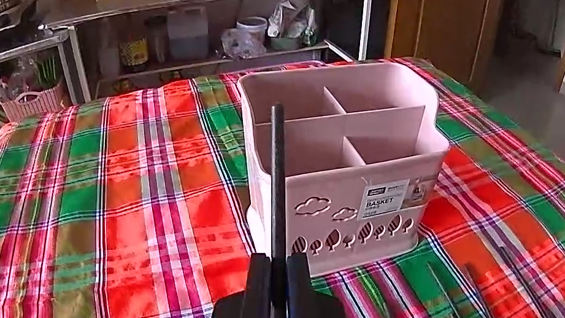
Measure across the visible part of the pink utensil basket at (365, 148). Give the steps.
Physical size ≈ 17.0 cm
Edges: (340, 66), (353, 265)
Apparent size = sqrt((353 - 340)^2 + (265 - 66)^2) = 199 px
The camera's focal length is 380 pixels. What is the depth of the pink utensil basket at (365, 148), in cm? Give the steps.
Distance = focal length * physical size / apparent size = 380 * 17.0 / 199 = 32.5 cm
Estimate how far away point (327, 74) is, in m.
0.307
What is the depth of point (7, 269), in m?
0.284
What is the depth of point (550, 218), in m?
0.350
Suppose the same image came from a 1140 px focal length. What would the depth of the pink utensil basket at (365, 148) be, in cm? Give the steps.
Distance = focal length * physical size / apparent size = 1140 * 17.0 / 199 = 97.4 cm
